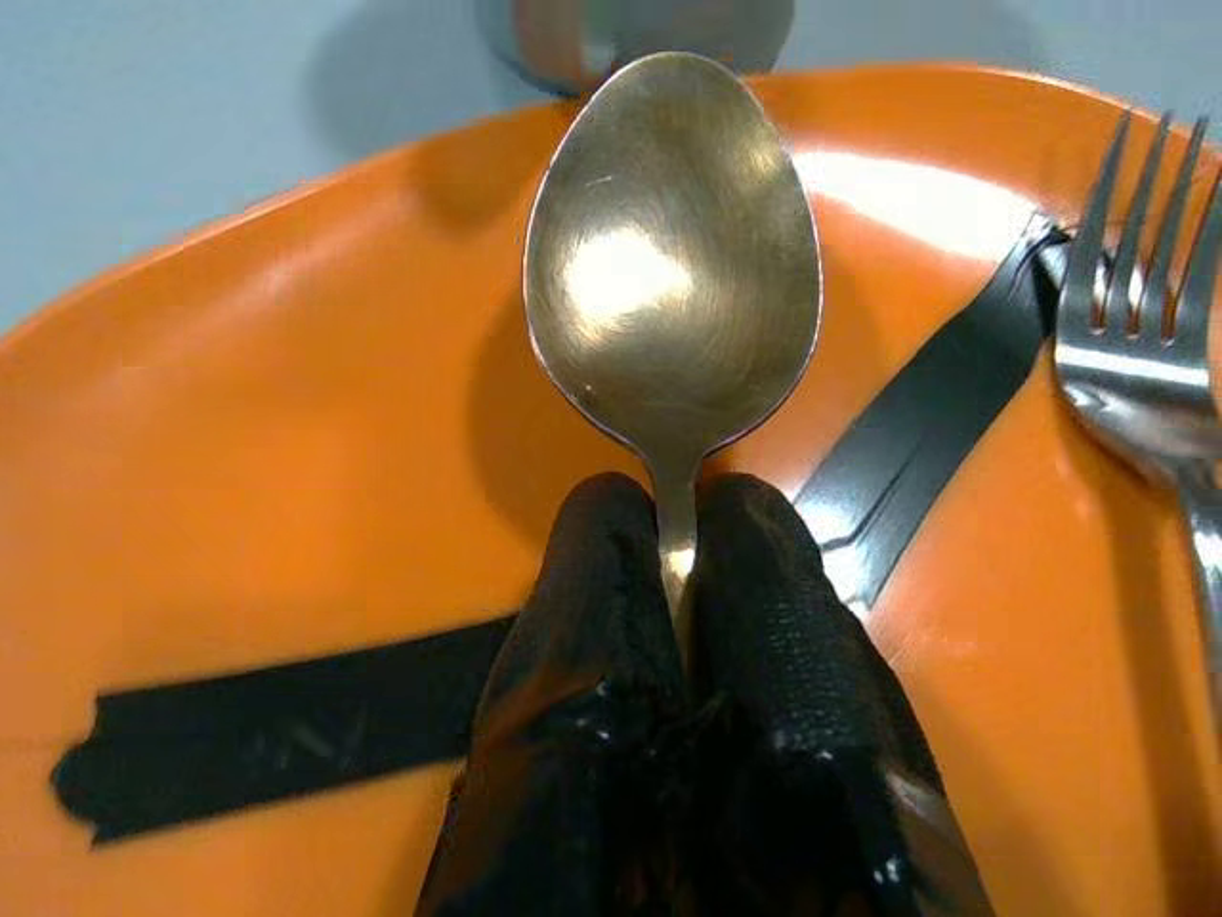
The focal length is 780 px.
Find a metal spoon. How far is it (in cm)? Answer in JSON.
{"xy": [673, 266], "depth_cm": 10.7}
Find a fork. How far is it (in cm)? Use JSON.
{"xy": [1146, 362], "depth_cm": 11.9}
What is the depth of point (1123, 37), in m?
0.159
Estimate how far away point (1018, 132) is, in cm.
14.0
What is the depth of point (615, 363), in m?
0.106
